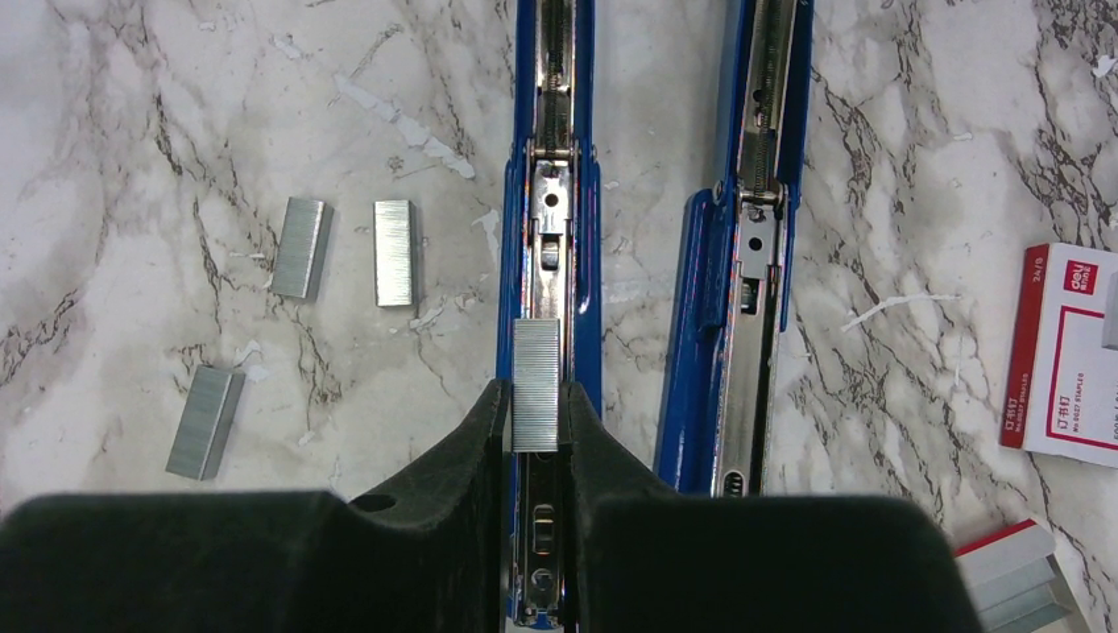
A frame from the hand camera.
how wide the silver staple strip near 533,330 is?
0.011 m.
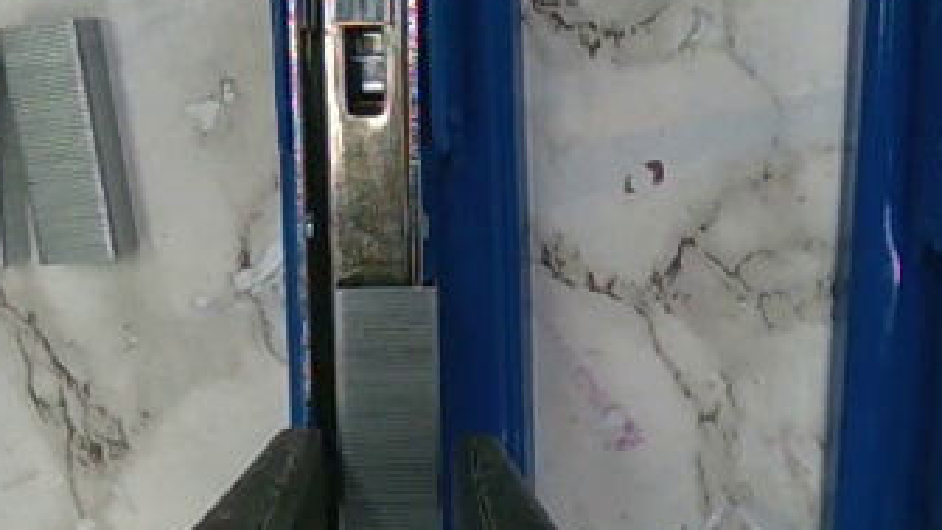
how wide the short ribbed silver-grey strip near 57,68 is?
0.015 m.
